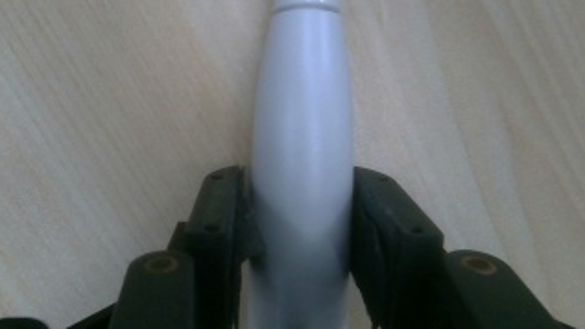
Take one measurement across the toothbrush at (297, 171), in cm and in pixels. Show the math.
Actual size: about 2.2 cm
Edges: (251, 171), (351, 172)
Apparent size = sqrt((351 - 251)^2 + (172 - 171)^2) = 100 px
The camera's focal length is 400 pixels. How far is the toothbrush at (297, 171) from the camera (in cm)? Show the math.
Depth = focal length * actual size / apparent size = 400 * 2.2 / 100 = 8.8 cm
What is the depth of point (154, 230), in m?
0.12
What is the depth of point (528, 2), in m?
0.11
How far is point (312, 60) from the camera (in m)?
0.08
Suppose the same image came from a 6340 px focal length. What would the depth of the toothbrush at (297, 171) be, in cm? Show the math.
Depth = focal length * actual size / apparent size = 6340 * 2.2 / 100 = 139.5 cm
